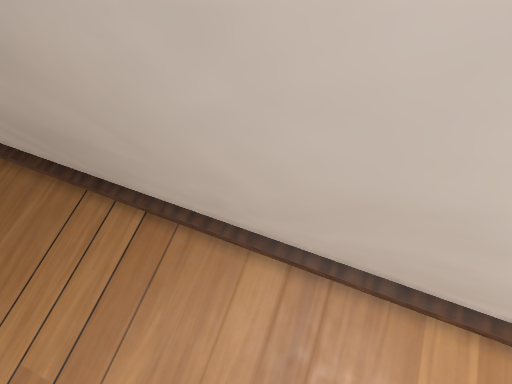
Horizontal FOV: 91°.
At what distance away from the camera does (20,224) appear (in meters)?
0.91

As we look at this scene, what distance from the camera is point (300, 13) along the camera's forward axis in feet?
0.42

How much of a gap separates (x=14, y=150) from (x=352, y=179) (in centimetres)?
116.8

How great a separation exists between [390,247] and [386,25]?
1.205 feet

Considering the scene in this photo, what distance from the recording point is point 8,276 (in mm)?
840

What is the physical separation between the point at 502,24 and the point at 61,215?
1.14 m

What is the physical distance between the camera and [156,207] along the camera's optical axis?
77.5 centimetres

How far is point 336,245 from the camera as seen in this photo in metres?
0.52

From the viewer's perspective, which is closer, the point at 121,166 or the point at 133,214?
the point at 121,166

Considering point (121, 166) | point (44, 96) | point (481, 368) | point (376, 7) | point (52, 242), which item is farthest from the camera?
point (52, 242)

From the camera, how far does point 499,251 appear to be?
28.3 centimetres

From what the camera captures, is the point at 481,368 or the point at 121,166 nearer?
the point at 121,166

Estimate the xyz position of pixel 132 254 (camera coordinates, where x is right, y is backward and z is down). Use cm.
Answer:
(-40.4, -83.0, 20.4)

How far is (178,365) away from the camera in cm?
70.2

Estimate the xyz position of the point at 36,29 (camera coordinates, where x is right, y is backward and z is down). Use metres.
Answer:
(-0.189, -0.218, -0.140)

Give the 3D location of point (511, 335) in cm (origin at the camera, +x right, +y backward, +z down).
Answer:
(58.3, -57.9, 32.7)

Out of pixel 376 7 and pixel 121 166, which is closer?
pixel 376 7

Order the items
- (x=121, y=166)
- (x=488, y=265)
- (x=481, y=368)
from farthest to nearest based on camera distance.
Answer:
(x=481, y=368)
(x=121, y=166)
(x=488, y=265)

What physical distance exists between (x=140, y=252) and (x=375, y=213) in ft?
2.49

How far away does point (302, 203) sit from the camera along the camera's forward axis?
14.53 inches

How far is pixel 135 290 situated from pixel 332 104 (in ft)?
2.73

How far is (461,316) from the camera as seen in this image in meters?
0.60

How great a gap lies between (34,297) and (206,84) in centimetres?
99.1
